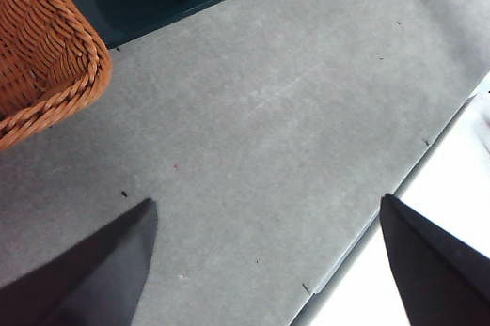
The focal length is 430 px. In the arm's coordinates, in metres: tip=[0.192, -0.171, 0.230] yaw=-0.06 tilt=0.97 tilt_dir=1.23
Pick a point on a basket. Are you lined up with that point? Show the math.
Basket: at (36, 63)
Spot straight below the gripper: (155, 302)
Gap right in the picture ≈ -0.110 m
Gap up in the picture ≈ 0.149 m
Picture right, in the arm's axes = (cos(yaw), sin(yaw)) = (cos(-0.06), sin(-0.06)) = (0.998, -0.060)
Picture up, in the arm's axes = (-sin(yaw), cos(yaw)) = (0.060, 0.998)
Move = gap right * picture right + gap up * picture up = -0.110 * (0.998, -0.060) + 0.149 * (0.060, 0.998) = (-0.101, 0.155) m
Goal = tip + move = (0.192, -0.171) + (-0.101, 0.155) = (0.091, -0.016) m
Length of the move = sqrt((-0.101)^2 + 0.155^2) = 0.185 m
Lined up (within 0.02 m)? 0.185 >= 0.02, so no
